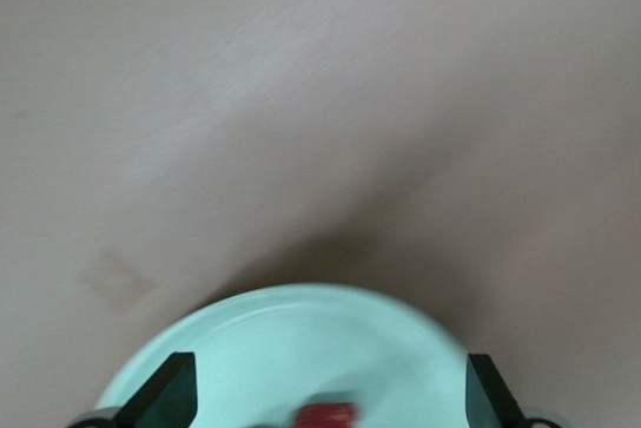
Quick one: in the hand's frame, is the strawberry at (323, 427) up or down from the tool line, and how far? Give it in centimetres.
Down by 5.5 centimetres.
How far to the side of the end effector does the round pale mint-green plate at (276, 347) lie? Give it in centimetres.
Left by 3.3 centimetres.
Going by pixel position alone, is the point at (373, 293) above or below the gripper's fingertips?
Above.
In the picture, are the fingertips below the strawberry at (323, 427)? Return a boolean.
False.
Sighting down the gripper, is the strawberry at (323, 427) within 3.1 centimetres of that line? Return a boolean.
False
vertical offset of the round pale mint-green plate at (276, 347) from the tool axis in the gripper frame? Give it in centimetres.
Down by 2.2 centimetres.
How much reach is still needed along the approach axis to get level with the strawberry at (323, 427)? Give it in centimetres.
4.8 centimetres.
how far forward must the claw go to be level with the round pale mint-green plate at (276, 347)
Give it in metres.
0.063 metres.
